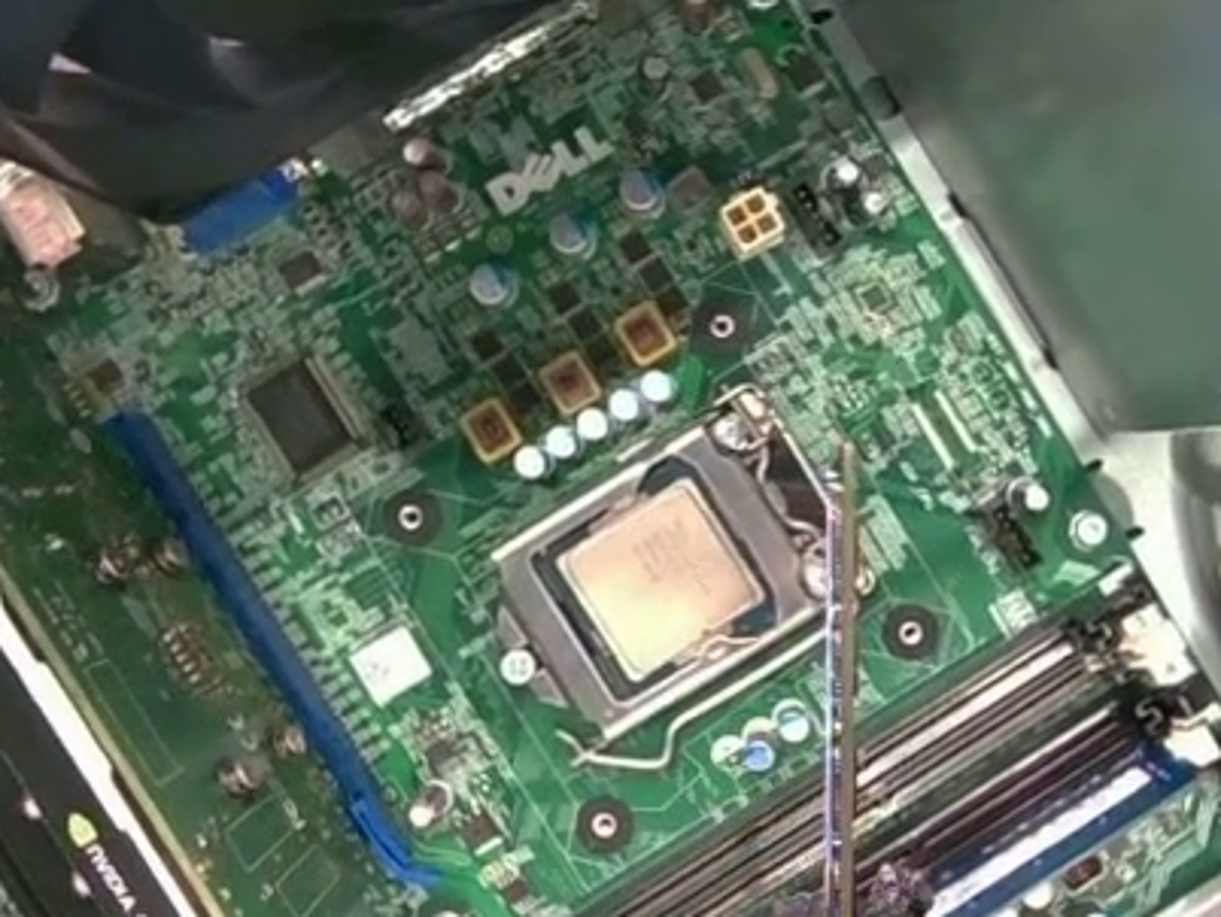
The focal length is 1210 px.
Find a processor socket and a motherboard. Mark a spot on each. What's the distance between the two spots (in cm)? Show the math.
Processor socket: pixel (654, 596), depth ≈ 24.5 cm
Motherboard: pixel (317, 614), depth ≈ 24.7 cm
Difference in the image plane ≈ 7.0 cm
Depth difference = 24.7 - 24.5 = 0.2 cm
Distance = sqrt(difference in the image plane^2 + depth difference^2) = sqrt(7.0^2 + 0.2^2) = 7.0 cm
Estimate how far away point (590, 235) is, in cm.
24.4
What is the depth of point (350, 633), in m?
0.247
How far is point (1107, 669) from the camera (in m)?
0.248
